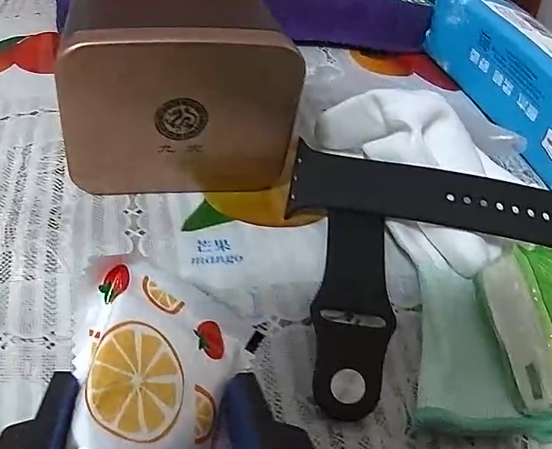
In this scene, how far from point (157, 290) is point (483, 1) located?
11.50 inches

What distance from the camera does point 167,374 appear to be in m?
0.10

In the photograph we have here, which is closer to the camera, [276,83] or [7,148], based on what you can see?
[276,83]

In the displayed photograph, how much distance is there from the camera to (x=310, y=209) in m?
0.17

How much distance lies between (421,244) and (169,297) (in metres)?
0.10

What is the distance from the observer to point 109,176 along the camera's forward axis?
16.0cm

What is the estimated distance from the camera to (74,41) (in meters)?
0.13

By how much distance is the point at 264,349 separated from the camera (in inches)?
5.28

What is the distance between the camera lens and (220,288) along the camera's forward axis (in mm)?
145

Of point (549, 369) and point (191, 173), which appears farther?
point (191, 173)

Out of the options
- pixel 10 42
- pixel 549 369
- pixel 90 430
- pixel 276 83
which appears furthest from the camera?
pixel 10 42

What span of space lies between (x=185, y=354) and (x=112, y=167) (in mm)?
83

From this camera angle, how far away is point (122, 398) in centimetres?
9.1

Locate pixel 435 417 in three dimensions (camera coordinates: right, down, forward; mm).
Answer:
(50, 54, 126)

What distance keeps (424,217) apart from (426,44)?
0.21m

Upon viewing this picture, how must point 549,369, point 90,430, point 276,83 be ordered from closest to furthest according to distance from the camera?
point 90,430 → point 549,369 → point 276,83

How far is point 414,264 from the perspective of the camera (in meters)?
0.17

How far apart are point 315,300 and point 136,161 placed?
0.08 metres

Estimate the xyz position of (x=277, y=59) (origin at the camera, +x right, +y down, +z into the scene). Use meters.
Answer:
(0.003, -0.053, 0.145)

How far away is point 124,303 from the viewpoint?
0.10 meters

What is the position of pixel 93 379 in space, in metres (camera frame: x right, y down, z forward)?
(-0.039, 0.034, 0.091)

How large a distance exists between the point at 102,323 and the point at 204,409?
31mm

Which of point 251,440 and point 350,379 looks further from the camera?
point 350,379
